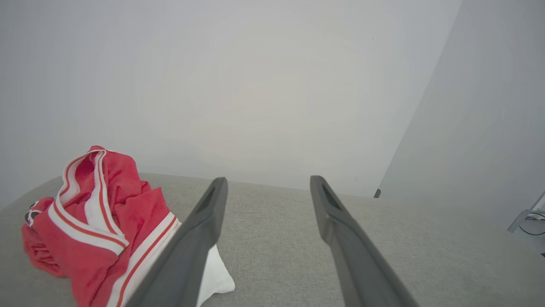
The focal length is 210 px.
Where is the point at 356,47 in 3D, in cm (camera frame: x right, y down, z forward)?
(22.4, -26.2, 53.9)

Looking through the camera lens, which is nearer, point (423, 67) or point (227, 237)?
point (227, 237)

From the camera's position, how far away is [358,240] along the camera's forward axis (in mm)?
67

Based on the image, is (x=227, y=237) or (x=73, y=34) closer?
(x=227, y=237)

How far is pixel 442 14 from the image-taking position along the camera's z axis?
20.36 inches

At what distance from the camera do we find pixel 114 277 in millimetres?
197

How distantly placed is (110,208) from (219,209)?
0.232m

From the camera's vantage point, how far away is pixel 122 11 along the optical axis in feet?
1.435

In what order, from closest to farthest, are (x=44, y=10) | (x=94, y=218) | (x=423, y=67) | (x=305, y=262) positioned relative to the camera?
(x=94, y=218) → (x=305, y=262) → (x=44, y=10) → (x=423, y=67)

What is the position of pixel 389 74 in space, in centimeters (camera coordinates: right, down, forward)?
(33.7, -20.8, 58.3)

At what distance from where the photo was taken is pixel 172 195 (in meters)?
0.365

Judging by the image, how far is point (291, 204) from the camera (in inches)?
15.30

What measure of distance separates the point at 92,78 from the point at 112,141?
0.169m

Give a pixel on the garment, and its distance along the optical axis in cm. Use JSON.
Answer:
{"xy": [98, 221], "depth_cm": 21.8}

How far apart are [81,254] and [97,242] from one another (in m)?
0.015

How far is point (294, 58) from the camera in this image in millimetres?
531

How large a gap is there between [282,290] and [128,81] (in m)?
0.558

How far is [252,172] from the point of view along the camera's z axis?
0.662 meters
